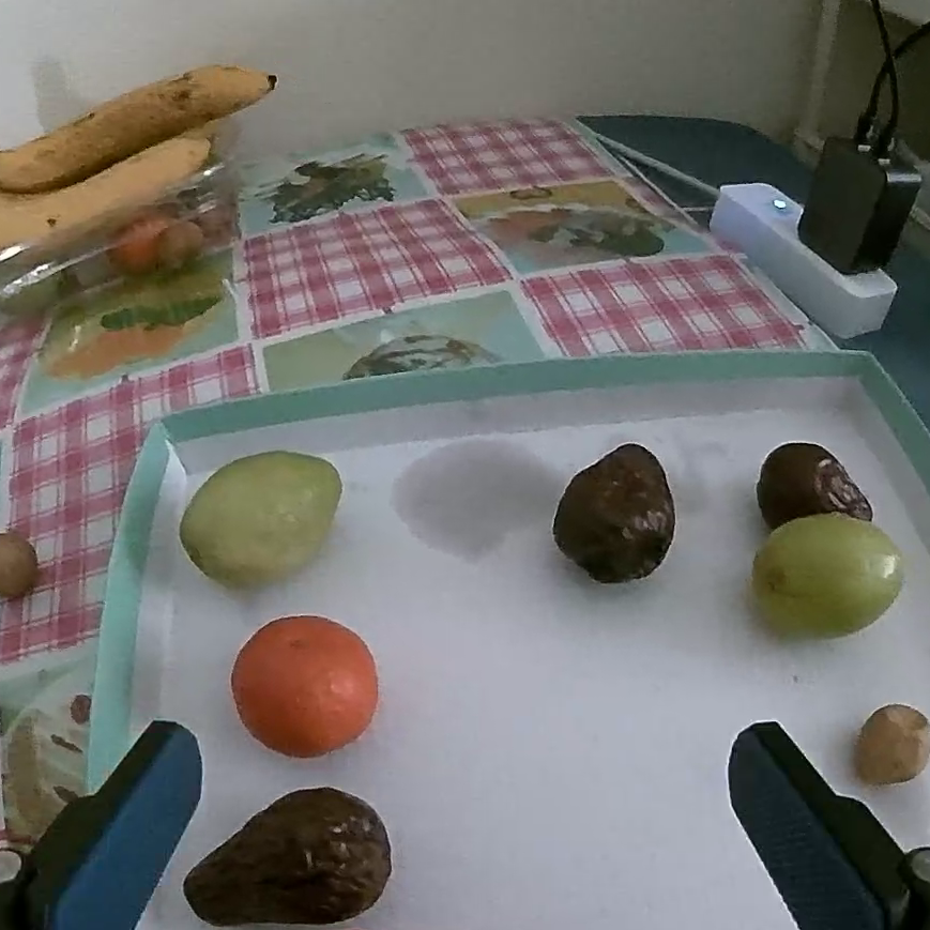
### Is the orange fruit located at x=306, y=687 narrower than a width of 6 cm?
yes

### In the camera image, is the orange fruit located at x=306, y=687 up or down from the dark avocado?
up

